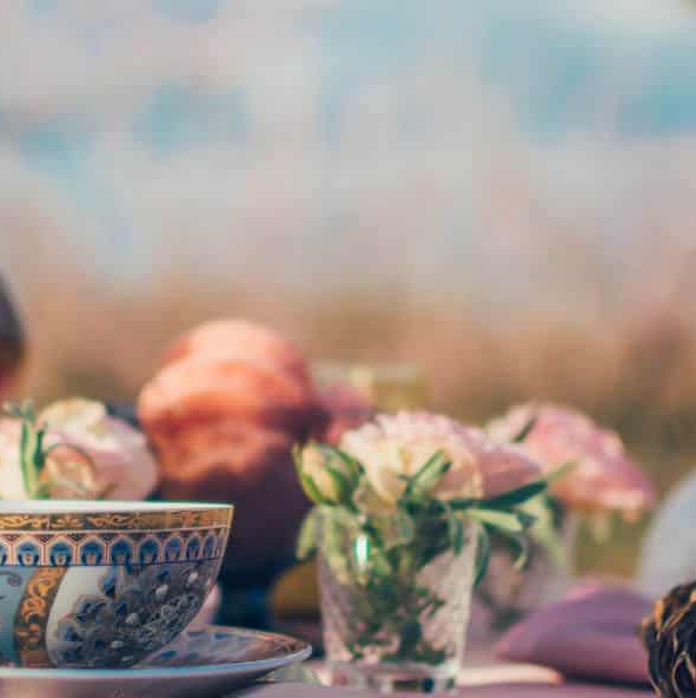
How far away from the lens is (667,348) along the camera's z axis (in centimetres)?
449

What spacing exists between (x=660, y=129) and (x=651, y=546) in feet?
11.0

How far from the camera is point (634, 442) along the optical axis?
174 inches

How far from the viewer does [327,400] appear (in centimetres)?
109

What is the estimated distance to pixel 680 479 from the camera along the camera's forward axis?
4330mm

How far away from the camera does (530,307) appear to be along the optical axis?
4.38 m

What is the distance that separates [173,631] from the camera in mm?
699

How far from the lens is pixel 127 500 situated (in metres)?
0.89

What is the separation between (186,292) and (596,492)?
3135 millimetres

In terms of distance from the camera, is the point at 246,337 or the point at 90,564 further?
the point at 246,337

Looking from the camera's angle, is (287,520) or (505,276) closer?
(287,520)

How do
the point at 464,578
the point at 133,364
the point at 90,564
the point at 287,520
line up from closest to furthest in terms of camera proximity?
the point at 90,564 → the point at 464,578 → the point at 287,520 → the point at 133,364

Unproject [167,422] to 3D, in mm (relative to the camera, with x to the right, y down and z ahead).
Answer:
(-104, 42, 1012)

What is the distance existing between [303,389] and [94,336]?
3127 millimetres

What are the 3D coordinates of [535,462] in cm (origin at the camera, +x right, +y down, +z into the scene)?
(9, 6, 88)

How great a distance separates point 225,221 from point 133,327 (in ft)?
1.21

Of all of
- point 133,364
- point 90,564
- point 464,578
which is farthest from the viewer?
point 133,364

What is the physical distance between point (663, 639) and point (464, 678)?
0.20m

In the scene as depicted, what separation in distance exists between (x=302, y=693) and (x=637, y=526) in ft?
12.3

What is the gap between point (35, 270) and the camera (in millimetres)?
4078

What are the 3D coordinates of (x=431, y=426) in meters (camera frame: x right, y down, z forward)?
(0.04, 0.04, 0.85)

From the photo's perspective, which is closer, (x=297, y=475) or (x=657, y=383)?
(x=297, y=475)

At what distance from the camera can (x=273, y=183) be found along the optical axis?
4376 millimetres
